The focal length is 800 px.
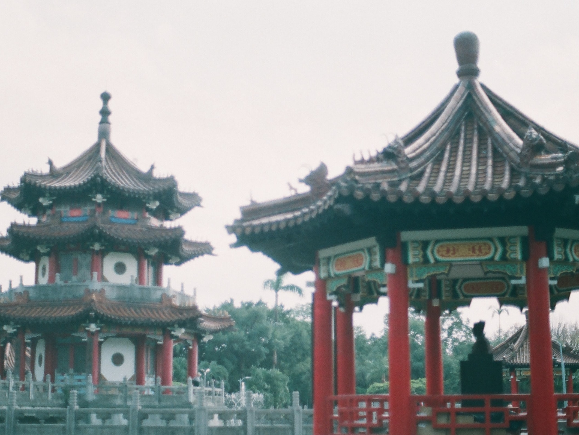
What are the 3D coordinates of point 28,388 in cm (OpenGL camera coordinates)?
(-1123, -733, -3444)

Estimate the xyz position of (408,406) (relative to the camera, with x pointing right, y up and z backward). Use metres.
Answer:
(1.66, -2.62, -11.20)

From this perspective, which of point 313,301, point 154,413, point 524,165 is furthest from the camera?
point 154,413

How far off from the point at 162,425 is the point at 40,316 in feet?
32.8

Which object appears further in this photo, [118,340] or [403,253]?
[118,340]

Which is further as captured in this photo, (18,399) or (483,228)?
(18,399)

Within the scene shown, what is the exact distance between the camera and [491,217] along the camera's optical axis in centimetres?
1135

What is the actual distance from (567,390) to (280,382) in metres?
24.9

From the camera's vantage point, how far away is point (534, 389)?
11022 mm

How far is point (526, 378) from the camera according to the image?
41.3 m

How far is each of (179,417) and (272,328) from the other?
36.5 meters

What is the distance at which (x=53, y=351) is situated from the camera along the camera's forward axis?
129 ft

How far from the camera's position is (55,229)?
1605 inches

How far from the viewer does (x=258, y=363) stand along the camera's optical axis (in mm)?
70662

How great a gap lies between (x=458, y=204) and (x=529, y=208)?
42.0 inches

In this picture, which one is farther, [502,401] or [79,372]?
[79,372]

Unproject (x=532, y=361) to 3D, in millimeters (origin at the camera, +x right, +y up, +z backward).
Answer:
(3359, -1991, -11155)

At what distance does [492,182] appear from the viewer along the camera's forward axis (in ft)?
36.9

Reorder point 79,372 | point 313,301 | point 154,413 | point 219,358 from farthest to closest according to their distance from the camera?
1. point 219,358
2. point 79,372
3. point 154,413
4. point 313,301

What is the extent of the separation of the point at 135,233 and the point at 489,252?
31.5 m

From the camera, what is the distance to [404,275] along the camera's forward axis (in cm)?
1168

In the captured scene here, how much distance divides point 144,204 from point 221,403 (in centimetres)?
1179

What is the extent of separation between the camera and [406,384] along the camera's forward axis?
37.0 ft
